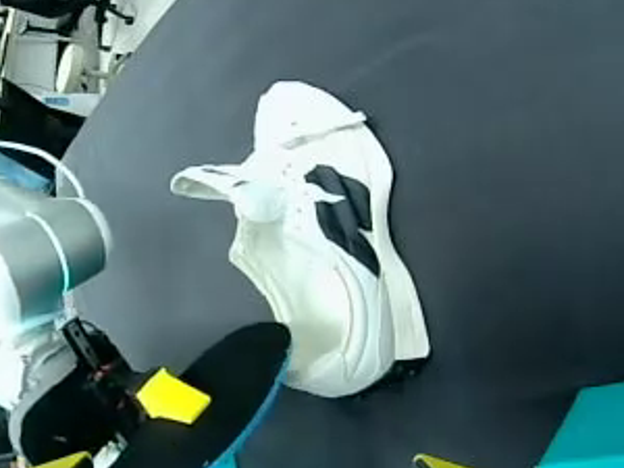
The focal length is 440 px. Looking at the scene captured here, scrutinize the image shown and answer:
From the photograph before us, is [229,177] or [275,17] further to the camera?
[275,17]

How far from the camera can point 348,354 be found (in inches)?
11.50

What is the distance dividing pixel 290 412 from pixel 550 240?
31.4cm

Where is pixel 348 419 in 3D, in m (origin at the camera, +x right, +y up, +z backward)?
(0.038, -0.174, -0.392)

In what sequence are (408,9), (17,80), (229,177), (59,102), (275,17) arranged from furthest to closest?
(17,80)
(59,102)
(275,17)
(408,9)
(229,177)

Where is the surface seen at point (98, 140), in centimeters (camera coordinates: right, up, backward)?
(-44.5, 21.3, -84.6)

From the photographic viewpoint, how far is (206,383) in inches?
10.16

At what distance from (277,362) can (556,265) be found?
206 mm

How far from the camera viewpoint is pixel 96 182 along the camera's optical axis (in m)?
0.840

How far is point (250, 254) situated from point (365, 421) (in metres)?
0.191

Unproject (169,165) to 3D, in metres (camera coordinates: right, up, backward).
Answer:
(-0.209, 0.107, -0.629)

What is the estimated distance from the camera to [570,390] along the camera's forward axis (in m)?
0.261

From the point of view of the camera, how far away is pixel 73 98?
2.659 meters

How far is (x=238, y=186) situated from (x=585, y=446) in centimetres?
24.4

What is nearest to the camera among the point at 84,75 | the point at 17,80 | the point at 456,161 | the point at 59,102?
the point at 456,161

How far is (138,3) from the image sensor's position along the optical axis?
8.303 ft

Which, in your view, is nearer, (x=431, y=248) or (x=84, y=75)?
(x=431, y=248)

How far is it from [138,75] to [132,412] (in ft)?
2.132

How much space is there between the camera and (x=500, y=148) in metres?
0.313

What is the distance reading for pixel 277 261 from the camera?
32.1cm

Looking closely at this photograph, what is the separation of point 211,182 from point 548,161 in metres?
0.238

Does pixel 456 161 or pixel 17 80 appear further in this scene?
pixel 17 80

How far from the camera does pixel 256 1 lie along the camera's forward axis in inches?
20.04
